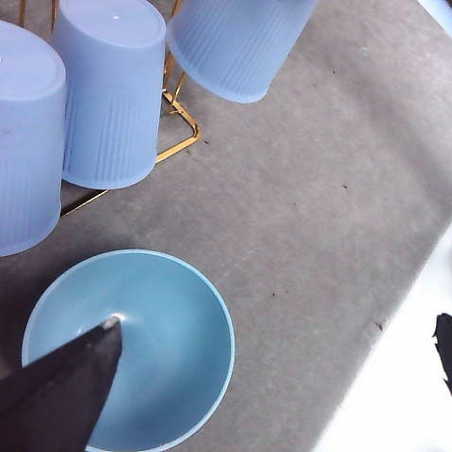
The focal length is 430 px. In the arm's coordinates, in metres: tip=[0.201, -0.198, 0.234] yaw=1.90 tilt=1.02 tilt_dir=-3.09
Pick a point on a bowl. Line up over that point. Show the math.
Bowl: at (174, 367)
Where the gripper would land: (161, 428)
Offset right in the image ≈ 0.007 m
Offset up in the image ≈ 0.043 m
Image right, in the arm's axes = (cos(yaw), sin(yaw)) = (cos(1.90), sin(1.90)) = (-0.323, 0.946)
Image up, in the arm's axes = (-sin(yaw), cos(yaw)) = (-0.946, -0.323)
Move = offset right × image right + offset up × image up = 0.007 × (-0.323, 0.946) + 0.043 × (-0.946, -0.323) = (-0.043, -0.007) m
Goal = tip + move = (0.201, -0.198) + (-0.043, -0.007) = (0.158, -0.205) m
Length of the move = √((-0.043)² + (-0.007)²) = 0.044 m
Lined up before moving (within 0.02 m)? 0.044 ≥ 0.02, so no
